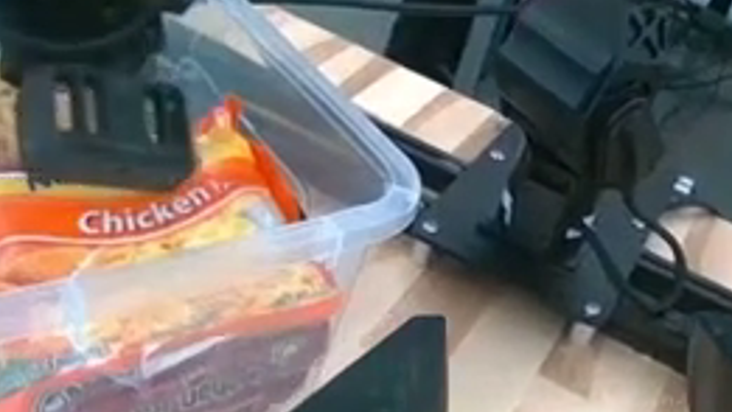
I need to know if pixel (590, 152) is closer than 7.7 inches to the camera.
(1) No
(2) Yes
(1) No
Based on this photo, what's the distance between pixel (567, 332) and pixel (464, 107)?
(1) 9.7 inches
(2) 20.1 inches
(1) 9.7 inches
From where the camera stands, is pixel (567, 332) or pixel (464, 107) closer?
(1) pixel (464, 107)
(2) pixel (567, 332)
(2) pixel (567, 332)
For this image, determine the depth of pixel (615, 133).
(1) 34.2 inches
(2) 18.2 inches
(2) 18.2 inches
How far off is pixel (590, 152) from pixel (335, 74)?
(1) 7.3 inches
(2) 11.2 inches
(2) 11.2 inches
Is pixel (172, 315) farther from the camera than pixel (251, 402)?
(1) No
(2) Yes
(1) No
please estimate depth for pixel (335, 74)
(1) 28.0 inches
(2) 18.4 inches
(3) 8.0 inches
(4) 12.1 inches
(1) 28.0 inches
